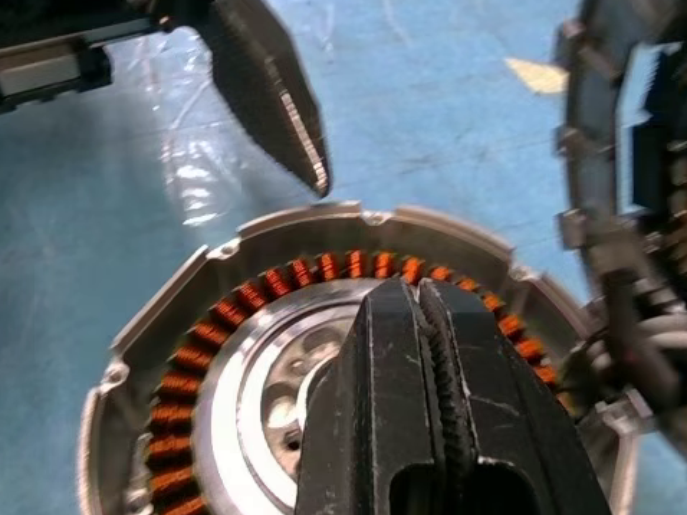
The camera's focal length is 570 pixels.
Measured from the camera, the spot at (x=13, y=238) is 161 mm away.
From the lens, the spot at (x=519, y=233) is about 167 mm away.
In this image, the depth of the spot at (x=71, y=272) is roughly 154 mm.
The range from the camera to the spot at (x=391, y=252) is 128 mm.
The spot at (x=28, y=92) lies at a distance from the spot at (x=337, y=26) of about 143 mm.
